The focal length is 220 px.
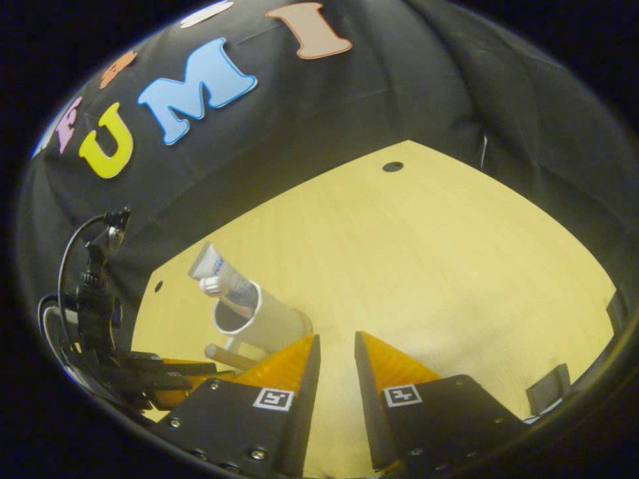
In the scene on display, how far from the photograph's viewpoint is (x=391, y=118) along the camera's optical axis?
55.1 cm

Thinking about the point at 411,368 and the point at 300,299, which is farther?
the point at 300,299

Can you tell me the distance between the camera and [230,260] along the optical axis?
523mm

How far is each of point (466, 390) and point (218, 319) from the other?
25.3 centimetres

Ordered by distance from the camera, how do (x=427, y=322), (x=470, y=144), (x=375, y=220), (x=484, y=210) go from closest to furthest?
(x=427, y=322)
(x=484, y=210)
(x=375, y=220)
(x=470, y=144)

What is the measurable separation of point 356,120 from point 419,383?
2.222 feet

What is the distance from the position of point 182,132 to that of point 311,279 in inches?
23.77

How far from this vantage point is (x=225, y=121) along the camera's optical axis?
0.484 m

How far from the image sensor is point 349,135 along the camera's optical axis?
1.923 feet

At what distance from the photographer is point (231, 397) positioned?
59 millimetres

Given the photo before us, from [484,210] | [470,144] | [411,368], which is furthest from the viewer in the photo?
[470,144]

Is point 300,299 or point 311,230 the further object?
point 311,230

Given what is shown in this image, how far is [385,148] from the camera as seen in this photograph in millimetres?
632

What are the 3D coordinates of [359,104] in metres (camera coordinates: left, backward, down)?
(-0.106, -0.513, -0.447)

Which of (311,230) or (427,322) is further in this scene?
(311,230)

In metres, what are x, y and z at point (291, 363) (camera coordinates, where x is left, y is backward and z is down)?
(0.016, -0.100, 0.075)

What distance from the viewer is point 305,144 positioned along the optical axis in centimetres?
58.6

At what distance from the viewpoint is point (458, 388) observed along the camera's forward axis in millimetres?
55

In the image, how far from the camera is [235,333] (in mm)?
196

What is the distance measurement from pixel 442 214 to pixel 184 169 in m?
0.712

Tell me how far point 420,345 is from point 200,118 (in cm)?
74.2

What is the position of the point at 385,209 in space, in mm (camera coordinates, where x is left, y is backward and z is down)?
(-127, -408, -69)

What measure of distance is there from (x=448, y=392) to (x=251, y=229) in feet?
1.990
